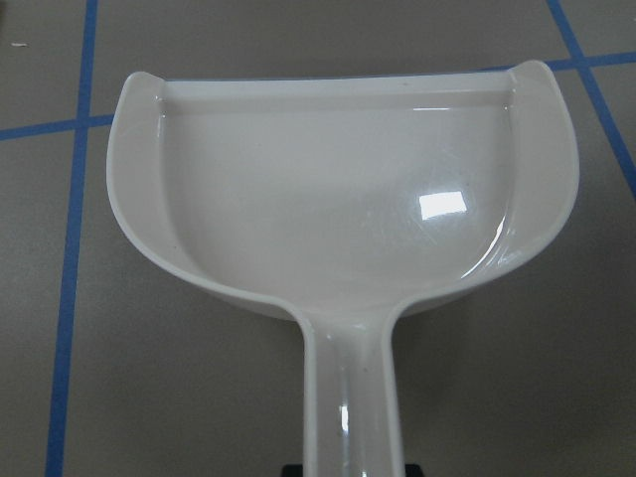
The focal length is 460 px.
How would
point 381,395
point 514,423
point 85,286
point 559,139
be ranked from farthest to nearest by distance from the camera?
point 85,286 → point 514,423 → point 559,139 → point 381,395

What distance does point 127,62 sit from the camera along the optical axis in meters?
0.377

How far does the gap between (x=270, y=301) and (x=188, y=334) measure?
0.482ft

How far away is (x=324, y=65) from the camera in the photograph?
0.370 meters

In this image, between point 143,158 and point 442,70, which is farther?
point 442,70

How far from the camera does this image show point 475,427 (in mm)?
267

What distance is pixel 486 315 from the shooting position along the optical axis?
29.1 centimetres

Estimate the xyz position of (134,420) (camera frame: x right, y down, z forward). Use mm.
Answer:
(-109, 107, 274)

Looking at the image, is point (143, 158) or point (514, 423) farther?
point (514, 423)

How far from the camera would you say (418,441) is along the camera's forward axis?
265 millimetres

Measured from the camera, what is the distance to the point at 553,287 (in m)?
0.297

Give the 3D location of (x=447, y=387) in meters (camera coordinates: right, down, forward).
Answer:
(0.077, 0.087, 0.276)

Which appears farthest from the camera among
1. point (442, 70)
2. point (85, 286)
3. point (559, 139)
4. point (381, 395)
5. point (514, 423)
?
point (442, 70)

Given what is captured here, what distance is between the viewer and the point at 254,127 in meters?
0.266

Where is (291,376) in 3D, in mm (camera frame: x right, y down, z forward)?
(-16, 82, 281)

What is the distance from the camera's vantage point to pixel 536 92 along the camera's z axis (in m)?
0.253

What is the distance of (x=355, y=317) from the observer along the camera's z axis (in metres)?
0.171

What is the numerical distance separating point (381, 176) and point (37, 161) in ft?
0.854

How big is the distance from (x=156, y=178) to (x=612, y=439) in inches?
11.50

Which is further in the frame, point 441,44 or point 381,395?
point 441,44

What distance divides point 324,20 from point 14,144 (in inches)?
10.40

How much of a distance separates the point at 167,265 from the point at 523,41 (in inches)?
13.50

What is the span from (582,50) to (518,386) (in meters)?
0.273
